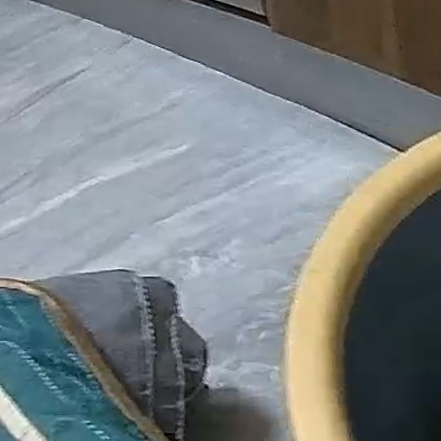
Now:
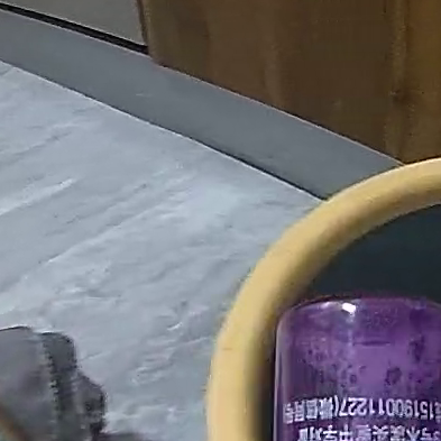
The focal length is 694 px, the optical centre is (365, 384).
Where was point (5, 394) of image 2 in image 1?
[99, 329]
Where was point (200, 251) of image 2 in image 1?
[314, 217]
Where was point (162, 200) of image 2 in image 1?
[278, 166]
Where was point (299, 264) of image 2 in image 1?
[394, 197]
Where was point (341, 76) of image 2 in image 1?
out of view
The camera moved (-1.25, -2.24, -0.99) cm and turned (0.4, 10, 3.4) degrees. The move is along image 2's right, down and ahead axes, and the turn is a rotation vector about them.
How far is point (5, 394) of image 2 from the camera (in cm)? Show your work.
Match in image 1: (99, 329)
Lens distortion: too large to triangulate
Estimated depth ≈ 33.6 cm
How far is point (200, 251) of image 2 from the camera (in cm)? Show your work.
Match in image 1: (314, 217)
Lens distortion: too large to triangulate
Estimated depth ≈ 62.6 cm
